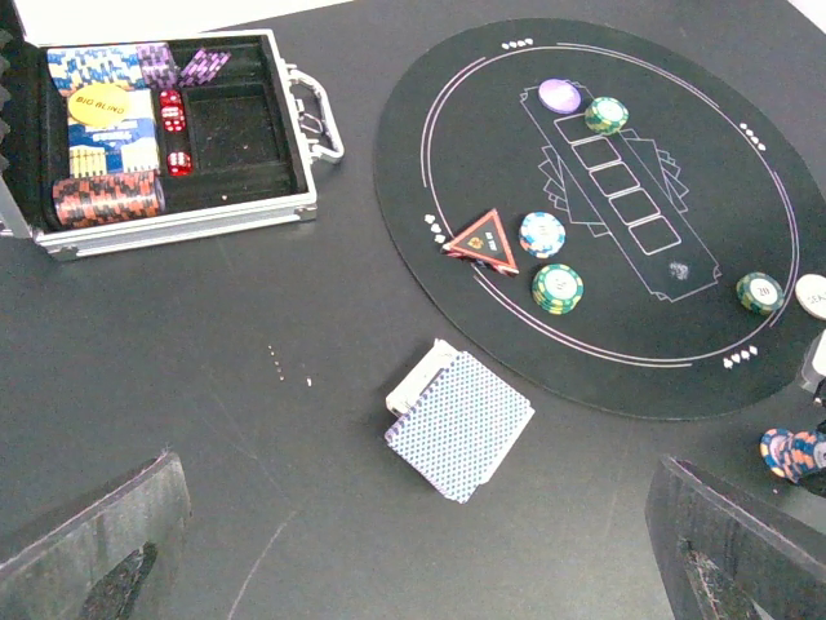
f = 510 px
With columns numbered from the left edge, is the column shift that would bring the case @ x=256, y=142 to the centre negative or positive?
positive

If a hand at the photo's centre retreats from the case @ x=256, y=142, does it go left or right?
right

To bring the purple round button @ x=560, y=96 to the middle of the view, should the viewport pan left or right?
right

